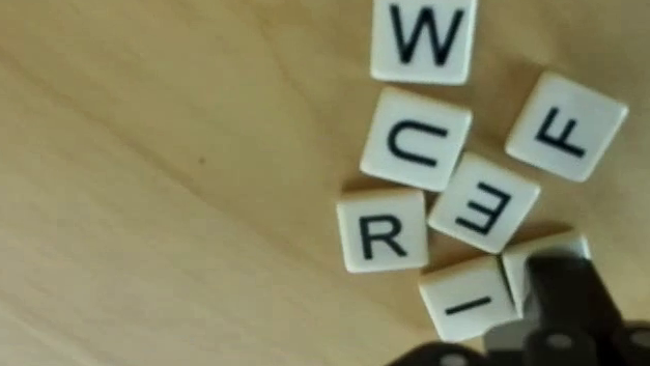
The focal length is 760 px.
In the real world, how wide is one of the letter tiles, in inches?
0.7 inches
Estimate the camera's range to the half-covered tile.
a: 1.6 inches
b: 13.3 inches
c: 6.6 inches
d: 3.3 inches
c
